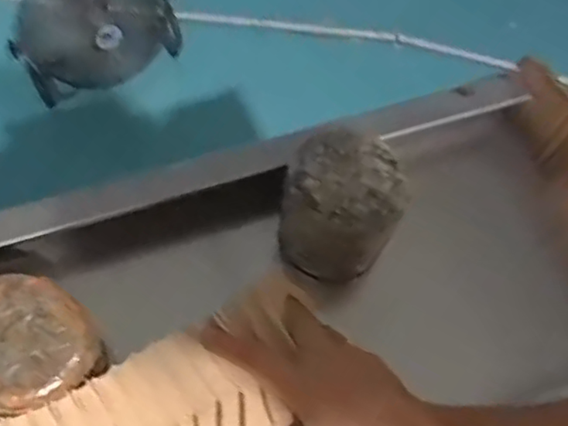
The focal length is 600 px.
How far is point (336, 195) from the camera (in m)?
0.461
